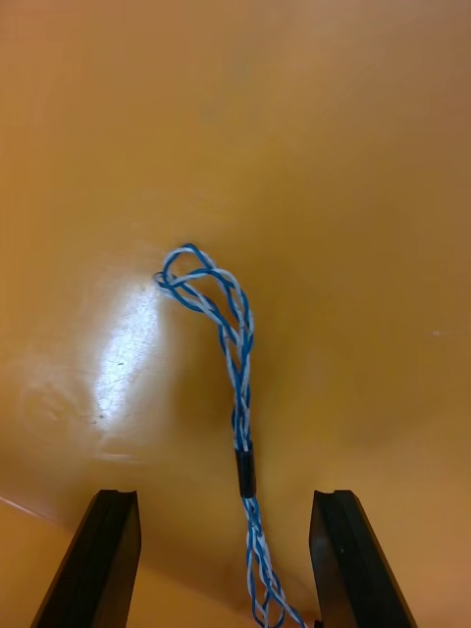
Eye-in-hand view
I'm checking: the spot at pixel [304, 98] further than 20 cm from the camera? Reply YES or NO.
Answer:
NO.
